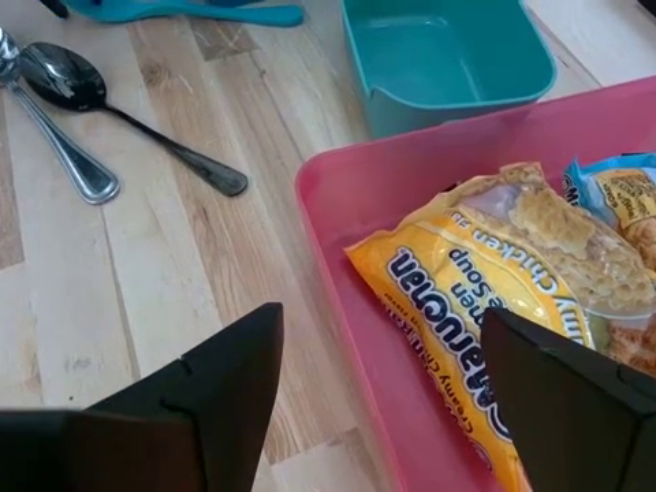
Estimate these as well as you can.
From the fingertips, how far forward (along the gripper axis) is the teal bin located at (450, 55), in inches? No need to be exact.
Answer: Roughly 10 in ahead of the tips.
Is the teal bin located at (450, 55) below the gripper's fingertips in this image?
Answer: No.
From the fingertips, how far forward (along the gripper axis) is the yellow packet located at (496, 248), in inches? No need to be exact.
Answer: Roughly 4 in ahead of the tips.
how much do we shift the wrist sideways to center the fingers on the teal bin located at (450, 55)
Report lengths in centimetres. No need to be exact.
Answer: Maybe 7 cm to the right.
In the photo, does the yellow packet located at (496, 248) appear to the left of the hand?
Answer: No
